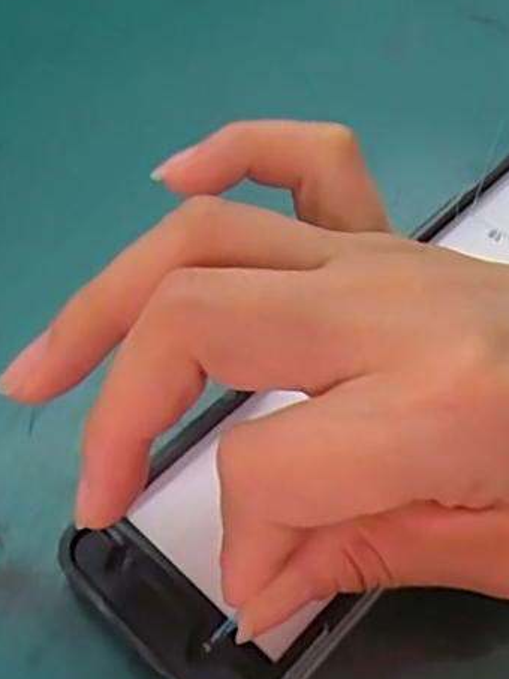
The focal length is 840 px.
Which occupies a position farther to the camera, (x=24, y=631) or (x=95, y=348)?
(x=24, y=631)

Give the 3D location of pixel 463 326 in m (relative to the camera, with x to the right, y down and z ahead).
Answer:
(0.036, -0.002, 0.147)

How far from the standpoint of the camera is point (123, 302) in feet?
0.533

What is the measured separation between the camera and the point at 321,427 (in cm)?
14.4

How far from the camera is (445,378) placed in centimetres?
14.0

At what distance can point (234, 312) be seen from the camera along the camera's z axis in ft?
0.489

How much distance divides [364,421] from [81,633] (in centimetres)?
8.7

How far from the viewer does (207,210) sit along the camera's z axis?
0.162 meters

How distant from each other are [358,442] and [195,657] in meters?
0.066

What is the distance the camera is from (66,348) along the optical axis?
0.537 feet

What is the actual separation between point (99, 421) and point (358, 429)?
0.048 meters

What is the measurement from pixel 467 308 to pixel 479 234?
4.61 inches

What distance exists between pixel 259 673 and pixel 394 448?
2.57 inches

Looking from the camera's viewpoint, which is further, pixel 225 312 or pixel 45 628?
pixel 45 628

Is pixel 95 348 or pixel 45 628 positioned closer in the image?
pixel 95 348

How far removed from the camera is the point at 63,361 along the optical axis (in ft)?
0.537

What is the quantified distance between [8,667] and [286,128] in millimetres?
130

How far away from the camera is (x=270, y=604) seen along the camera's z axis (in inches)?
6.71

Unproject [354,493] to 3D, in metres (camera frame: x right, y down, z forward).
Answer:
(0.017, 0.026, 0.143)

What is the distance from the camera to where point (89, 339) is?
16.3 centimetres

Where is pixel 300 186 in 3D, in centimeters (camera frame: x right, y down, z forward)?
(1.0, -3.4, 18.3)
